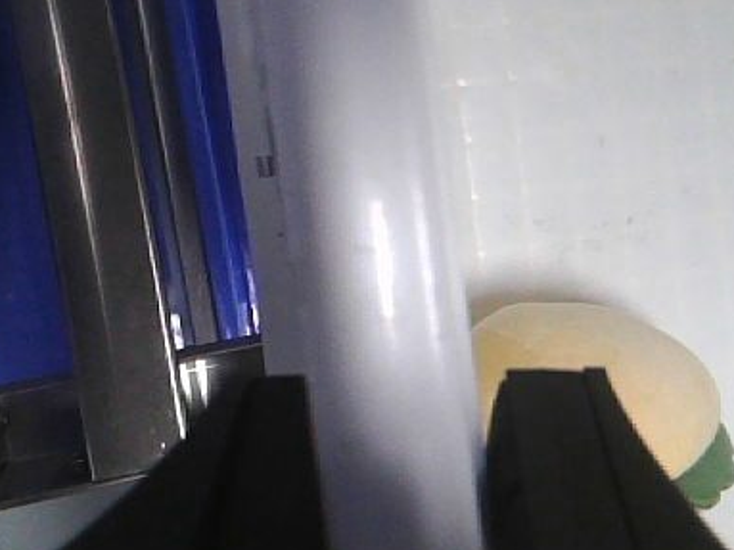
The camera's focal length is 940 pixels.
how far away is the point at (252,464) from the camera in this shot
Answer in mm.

Depth: 95mm.

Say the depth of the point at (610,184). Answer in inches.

Roughly 12.4in from the viewpoint.

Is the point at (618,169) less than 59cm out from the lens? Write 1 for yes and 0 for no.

1

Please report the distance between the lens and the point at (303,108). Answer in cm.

It's 8.9cm away.

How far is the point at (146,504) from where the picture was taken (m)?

It's 0.087m away.

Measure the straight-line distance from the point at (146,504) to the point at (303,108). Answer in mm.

The distance is about 39mm.

